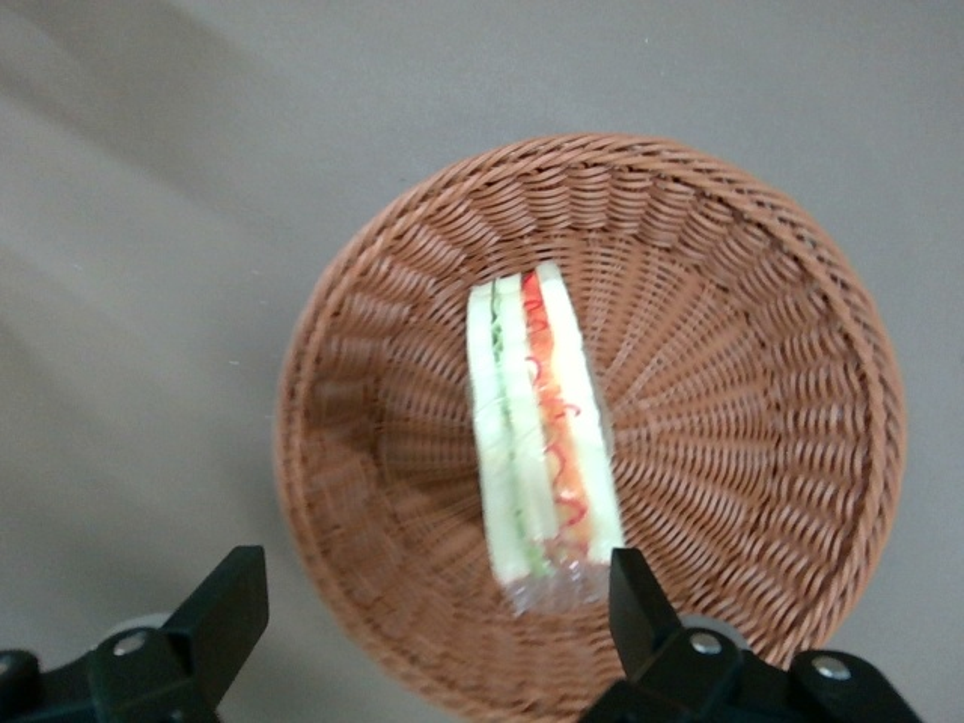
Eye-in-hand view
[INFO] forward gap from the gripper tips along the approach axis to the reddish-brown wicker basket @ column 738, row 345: 14.8 centimeters
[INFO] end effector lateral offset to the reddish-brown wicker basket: right: 14.4 centimeters
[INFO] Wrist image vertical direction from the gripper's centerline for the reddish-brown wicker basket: up
